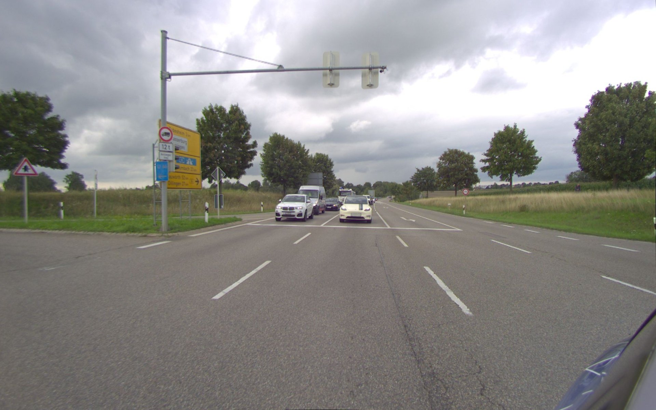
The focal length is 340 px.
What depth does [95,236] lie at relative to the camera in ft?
38.0

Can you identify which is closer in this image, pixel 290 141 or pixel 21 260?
pixel 21 260

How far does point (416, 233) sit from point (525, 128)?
38177mm

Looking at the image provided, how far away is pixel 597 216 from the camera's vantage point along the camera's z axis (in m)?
20.1

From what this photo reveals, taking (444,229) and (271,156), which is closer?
(444,229)

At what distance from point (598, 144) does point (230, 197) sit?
4276 centimetres

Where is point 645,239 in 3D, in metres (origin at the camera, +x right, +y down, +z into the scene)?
(13.22, 1.52, 13.92)

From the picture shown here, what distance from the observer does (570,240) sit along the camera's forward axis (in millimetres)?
12922

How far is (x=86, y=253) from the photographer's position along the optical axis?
8.41 metres

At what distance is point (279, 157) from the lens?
53.7 m

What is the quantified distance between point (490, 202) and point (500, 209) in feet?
21.3

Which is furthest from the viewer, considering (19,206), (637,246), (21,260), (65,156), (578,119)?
(578,119)

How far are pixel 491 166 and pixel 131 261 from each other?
46.3 m

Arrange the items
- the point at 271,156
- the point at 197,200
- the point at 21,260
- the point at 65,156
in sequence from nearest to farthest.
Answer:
the point at 21,260 < the point at 65,156 < the point at 197,200 < the point at 271,156

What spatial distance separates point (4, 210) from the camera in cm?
2355

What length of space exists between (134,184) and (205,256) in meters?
27.9

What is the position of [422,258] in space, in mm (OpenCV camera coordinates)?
(2409, 1338, 8281)

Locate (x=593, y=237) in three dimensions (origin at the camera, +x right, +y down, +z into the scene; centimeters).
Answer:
(1111, 144, 1398)

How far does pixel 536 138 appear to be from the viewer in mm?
43070

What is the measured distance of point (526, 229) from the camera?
56.0 feet

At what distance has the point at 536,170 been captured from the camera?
41.8 meters

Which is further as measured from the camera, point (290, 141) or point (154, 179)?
point (290, 141)

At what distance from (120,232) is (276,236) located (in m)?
5.89
